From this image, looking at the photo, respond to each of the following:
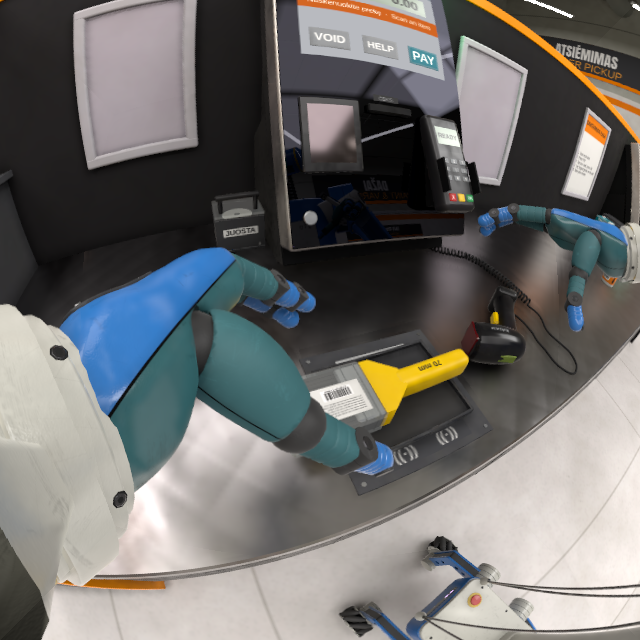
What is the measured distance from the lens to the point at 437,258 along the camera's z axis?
643 mm

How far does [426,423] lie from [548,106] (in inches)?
50.21

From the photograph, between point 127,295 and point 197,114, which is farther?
point 197,114

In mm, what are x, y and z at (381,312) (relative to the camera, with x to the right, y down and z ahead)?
(100, -12, 490)

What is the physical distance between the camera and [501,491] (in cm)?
104.5

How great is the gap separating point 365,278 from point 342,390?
11.71 inches

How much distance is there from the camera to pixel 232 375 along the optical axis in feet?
0.266

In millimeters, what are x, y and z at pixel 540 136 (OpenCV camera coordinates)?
(869, -723, 821)

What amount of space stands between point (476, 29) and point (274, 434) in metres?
1.061

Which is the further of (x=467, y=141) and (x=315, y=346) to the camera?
(x=467, y=141)

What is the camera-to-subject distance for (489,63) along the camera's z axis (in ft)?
1.898

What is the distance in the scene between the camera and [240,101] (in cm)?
52.4

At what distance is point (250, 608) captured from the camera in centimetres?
69.5

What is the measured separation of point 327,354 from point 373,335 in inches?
3.23

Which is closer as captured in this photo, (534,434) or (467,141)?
(467,141)

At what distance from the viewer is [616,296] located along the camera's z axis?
25.30 inches

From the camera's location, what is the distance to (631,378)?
1.528 m

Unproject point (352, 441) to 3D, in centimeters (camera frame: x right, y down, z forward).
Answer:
(1.3, 4.8, 11.2)

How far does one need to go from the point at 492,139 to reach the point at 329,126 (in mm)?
744

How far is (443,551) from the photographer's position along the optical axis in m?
0.767

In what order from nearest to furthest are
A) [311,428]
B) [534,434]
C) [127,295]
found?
[127,295] → [311,428] → [534,434]

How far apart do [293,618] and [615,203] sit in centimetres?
275.4

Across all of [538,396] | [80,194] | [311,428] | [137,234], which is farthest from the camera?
[137,234]
